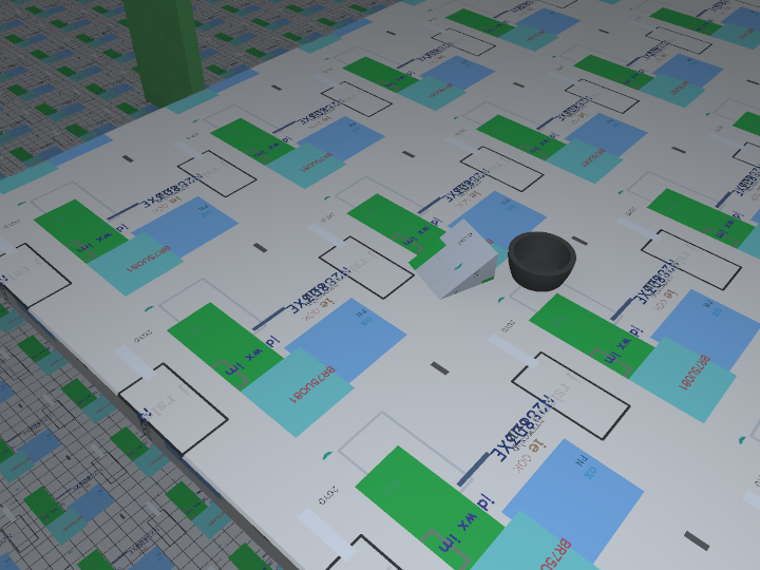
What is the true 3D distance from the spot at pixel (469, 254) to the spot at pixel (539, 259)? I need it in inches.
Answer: 2.9
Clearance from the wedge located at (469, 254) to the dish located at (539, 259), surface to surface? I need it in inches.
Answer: 0.4
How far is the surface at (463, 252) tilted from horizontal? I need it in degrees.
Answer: 28
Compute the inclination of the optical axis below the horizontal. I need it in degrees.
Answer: 44
